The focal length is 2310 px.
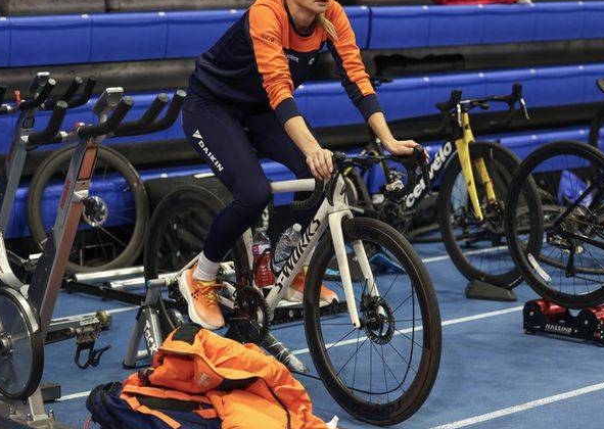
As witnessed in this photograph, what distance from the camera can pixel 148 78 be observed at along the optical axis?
48.1ft

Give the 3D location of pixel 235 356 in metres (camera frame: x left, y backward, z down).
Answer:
(0.21, -7.48, 0.46)

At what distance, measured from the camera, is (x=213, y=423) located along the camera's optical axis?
23.6 ft

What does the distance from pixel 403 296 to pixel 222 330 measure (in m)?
0.92

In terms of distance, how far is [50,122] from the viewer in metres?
7.79

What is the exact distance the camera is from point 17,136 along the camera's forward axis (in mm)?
8404

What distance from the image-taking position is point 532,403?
871cm

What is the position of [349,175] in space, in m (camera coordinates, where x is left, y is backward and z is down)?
(-0.28, -13.61, -0.23)

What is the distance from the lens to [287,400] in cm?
752

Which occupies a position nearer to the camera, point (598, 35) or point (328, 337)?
point (328, 337)

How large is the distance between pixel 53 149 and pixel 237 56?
4812 millimetres

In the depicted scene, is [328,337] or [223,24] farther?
[223,24]

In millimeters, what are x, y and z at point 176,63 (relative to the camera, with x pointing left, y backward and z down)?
(812, -14931, -974)

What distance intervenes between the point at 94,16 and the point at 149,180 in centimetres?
104

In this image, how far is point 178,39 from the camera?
570 inches

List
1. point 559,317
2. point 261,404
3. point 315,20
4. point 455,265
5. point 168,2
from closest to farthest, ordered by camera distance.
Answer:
point 261,404
point 315,20
point 559,317
point 455,265
point 168,2

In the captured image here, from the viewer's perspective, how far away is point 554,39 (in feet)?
59.2

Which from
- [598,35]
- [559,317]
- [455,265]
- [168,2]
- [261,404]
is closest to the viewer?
[261,404]

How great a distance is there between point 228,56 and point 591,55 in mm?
10401

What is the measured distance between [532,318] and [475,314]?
2.82 ft

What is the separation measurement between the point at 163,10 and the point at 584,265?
15.4ft

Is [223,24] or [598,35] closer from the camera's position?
[223,24]

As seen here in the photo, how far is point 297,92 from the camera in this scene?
1500cm
